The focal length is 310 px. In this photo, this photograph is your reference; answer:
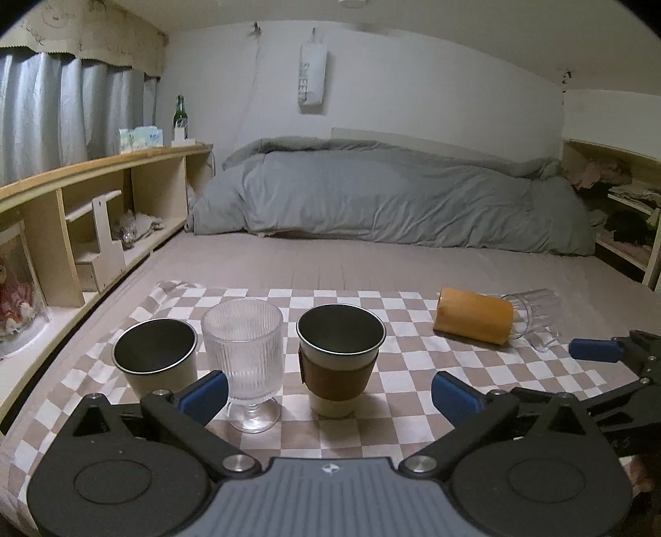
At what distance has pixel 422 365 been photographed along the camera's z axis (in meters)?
0.39

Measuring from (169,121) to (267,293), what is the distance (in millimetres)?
1235

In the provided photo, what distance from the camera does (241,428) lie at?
0.29 metres

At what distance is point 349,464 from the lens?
6.1 cm

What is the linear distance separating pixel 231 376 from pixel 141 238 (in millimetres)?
822

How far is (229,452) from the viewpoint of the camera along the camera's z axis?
0.07 metres

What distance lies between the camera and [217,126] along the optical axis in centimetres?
119.4

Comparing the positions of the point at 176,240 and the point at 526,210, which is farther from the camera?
the point at 526,210

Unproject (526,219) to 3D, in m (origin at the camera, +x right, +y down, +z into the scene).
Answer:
(0.869, -0.359, 1.122)

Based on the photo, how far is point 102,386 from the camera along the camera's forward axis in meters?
0.33

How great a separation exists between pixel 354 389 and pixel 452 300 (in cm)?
23.1

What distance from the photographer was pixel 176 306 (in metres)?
0.47

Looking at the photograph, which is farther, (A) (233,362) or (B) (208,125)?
(B) (208,125)

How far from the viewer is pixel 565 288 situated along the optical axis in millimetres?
827

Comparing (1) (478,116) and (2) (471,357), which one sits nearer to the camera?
(2) (471,357)

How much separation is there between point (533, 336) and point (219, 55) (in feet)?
5.19

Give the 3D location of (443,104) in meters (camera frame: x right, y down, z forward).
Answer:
(0.551, -0.951, 1.195)
